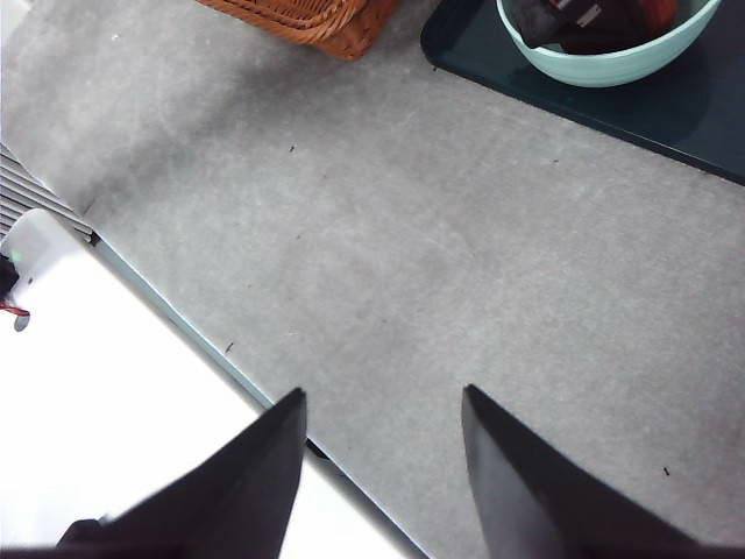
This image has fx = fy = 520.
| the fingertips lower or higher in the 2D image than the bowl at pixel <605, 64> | Lower |
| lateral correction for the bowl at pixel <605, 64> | Right 11.5 cm |
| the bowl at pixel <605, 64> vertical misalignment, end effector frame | Up 7.6 cm |
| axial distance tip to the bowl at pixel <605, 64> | 18.9 cm |
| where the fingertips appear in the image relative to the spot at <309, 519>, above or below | Above |
